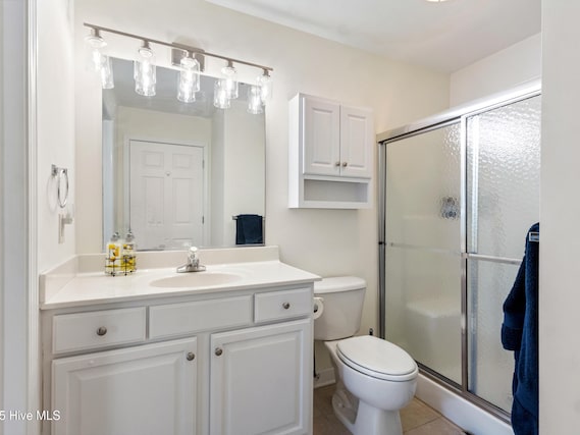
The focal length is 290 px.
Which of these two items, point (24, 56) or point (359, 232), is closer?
point (24, 56)

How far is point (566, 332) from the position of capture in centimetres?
66

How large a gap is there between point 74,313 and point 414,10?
2.33 m

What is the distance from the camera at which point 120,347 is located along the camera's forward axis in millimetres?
1107

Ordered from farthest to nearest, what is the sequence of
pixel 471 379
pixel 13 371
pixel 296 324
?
pixel 471 379 > pixel 296 324 > pixel 13 371

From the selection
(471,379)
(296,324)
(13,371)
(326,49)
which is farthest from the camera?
(326,49)

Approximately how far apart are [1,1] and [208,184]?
108cm

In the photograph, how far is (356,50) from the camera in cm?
220

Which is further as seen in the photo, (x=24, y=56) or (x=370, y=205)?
(x=370, y=205)

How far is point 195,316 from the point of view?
1.21m

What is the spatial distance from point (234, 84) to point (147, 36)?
0.51 metres

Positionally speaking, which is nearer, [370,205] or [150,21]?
[150,21]

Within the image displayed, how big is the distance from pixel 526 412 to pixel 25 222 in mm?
1548

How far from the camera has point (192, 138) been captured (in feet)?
5.66

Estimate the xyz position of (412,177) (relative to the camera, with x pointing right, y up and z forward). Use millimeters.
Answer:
(886, 288, 2109)

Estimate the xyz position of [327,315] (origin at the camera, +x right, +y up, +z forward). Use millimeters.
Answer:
(235, -608, 1819)

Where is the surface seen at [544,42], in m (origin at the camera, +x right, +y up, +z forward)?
(0.62, 0.43, 0.71)

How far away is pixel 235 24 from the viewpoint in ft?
5.93

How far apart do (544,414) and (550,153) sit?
628 millimetres

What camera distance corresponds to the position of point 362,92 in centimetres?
223

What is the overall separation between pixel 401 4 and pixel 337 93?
62cm

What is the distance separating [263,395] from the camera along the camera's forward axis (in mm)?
1327

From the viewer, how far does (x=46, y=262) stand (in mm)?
1038
